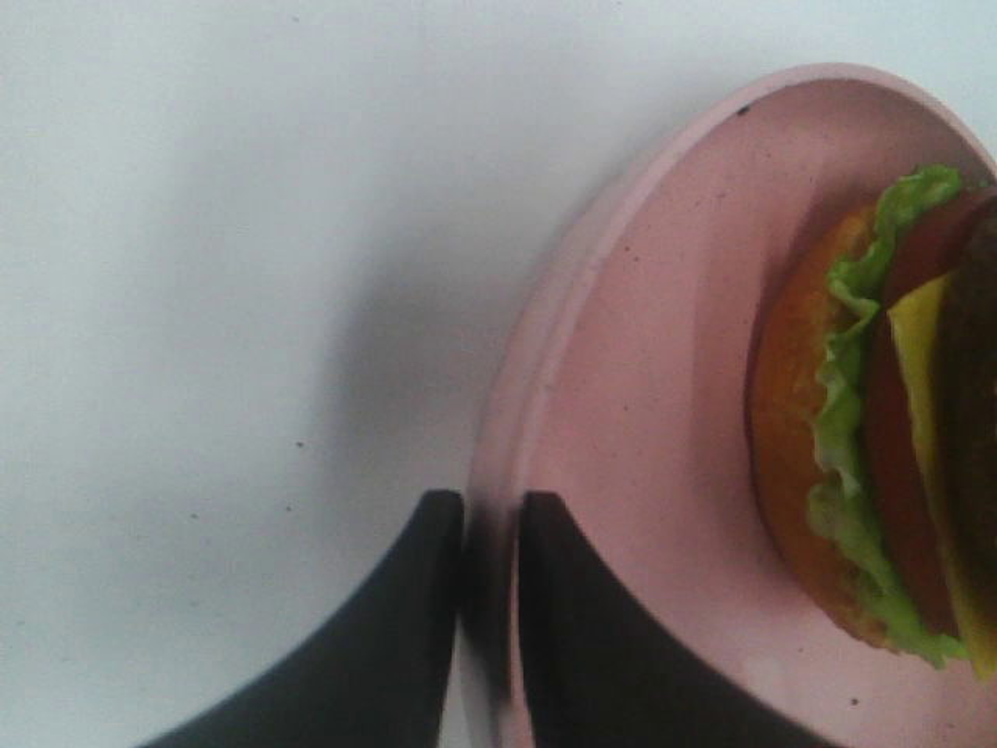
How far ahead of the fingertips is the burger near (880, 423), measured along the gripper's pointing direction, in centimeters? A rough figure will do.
3 cm in the pointing direction.

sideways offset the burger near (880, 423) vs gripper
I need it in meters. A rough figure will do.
My estimate is 0.07 m to the right.

